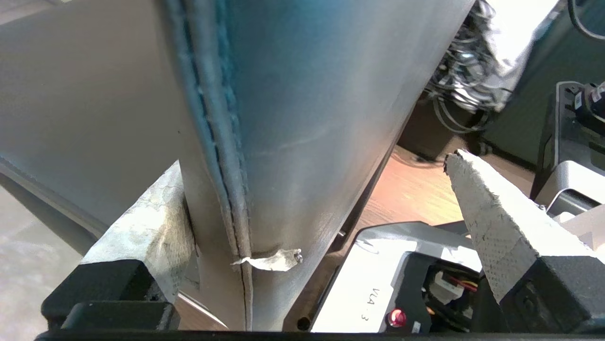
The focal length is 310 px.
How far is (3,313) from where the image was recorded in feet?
2.108
